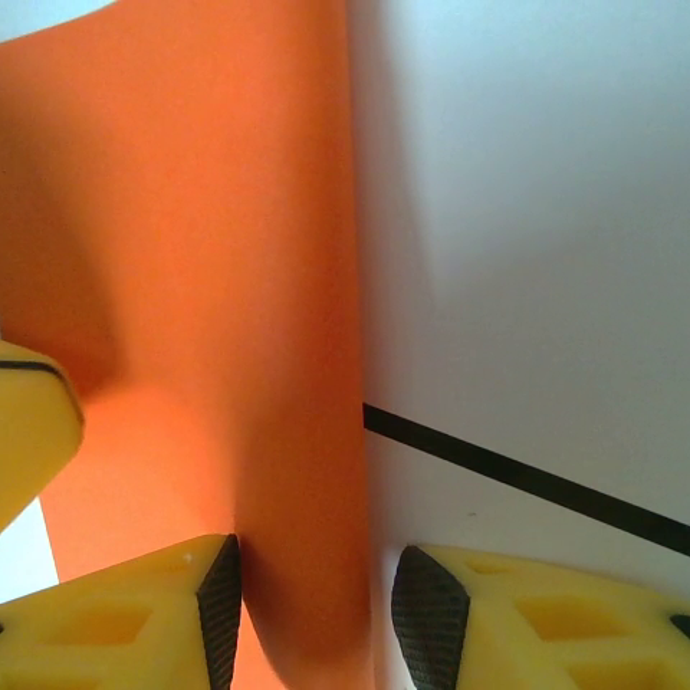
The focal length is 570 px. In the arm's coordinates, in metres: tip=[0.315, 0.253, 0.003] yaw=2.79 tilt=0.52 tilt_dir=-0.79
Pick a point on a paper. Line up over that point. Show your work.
Paper: at (177, 288)
Where the gripper would land: (334, 560)
Offset right in the picture ≈ -0.023 m
Offset up in the picture ≈ 0.045 m
Picture right, in the arm's axes = (cos(yaw), sin(yaw)) = (cos(2.79), sin(2.79)) = (-0.939, 0.344)
Picture up, in the arm's axes = (-sin(yaw), cos(yaw)) = (-0.344, -0.939)
Move = offset right × picture right + offset up × picture up = -0.023 × (-0.939, 0.344) + 0.045 × (-0.344, -0.939) = (0.006, -0.050) m
Goal = tip + move = (0.315, 0.253) + (0.006, -0.050) = (0.321, 0.203) m
Length of the move = √(0.006² + (-0.050)²) = 0.050 m
Lined up to begin with (within 0.02 m)? 0.050 ≥ 0.02, so no
